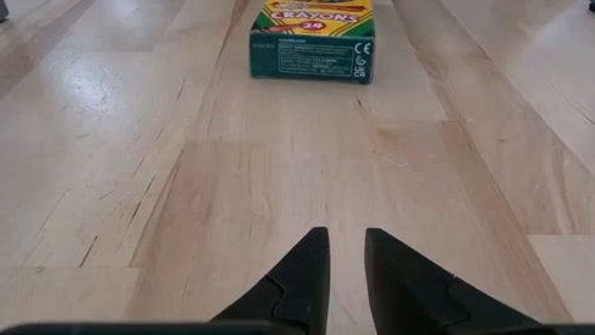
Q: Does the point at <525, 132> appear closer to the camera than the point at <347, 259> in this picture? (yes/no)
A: no
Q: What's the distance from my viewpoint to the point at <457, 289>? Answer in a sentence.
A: The distance from the camera to the point at <457, 289> is 6.7 cm.
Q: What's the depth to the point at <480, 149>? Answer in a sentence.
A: Relative to the camera, the point at <480, 149> sits at a depth of 18.6 cm.
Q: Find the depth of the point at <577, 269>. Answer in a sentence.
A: The distance between the lens and the point at <577, 269> is 13.2 cm.
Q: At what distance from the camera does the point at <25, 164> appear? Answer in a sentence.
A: The picture puts the point at <25, 164> at a depth of 17.9 cm.
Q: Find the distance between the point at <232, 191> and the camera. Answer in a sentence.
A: Along the camera's viewing axis, the point at <232, 191> is 16.4 cm out.
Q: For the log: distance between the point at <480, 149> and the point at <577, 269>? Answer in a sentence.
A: Taking depth into account, the point at <480, 149> and the point at <577, 269> are 7.1 cm apart.
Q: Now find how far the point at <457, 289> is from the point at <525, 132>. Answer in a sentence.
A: The estimated distance from the point at <457, 289> to the point at <525, 132> is 16.2 cm.
